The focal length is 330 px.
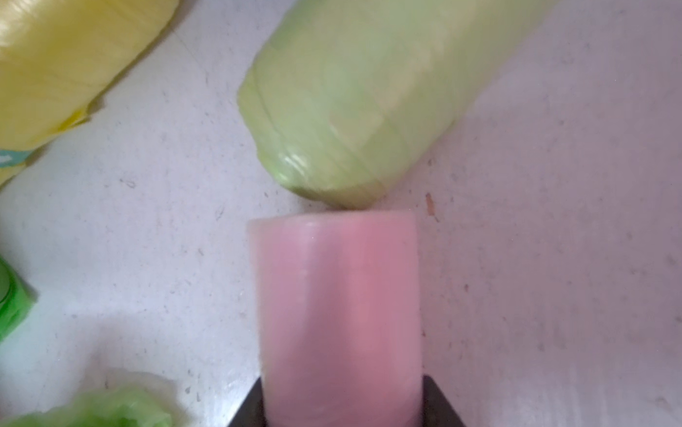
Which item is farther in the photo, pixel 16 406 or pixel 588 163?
pixel 16 406

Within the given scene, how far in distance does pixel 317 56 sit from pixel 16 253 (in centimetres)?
16.2

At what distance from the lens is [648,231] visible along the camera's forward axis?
10.0 centimetres

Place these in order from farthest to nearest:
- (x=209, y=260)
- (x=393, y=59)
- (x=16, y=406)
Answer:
1. (x=16, y=406)
2. (x=209, y=260)
3. (x=393, y=59)

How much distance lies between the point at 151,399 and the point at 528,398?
0.140m

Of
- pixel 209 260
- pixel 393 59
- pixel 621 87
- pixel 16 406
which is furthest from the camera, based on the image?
pixel 16 406

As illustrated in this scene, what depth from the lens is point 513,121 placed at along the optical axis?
0.349 ft

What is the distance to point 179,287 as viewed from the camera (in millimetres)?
130

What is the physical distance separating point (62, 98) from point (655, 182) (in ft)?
0.650

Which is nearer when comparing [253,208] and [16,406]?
[253,208]

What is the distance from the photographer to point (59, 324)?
0.142 meters

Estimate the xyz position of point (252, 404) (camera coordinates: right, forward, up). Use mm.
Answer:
(-22, 82, -44)

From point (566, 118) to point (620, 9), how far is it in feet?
0.112

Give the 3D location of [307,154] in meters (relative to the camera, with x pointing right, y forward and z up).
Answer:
(-0.009, 0.086, 0.014)

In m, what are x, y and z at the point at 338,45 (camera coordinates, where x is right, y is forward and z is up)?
(-0.001, 0.077, 0.037)

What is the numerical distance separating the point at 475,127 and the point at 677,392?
0.096 meters

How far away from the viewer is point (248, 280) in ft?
0.409

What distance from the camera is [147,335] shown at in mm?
134

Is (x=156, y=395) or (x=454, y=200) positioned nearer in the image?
(x=454, y=200)

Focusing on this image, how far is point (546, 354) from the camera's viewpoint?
10.7 centimetres

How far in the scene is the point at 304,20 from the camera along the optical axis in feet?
0.261

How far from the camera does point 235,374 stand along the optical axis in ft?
0.417

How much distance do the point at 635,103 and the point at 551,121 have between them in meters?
0.024
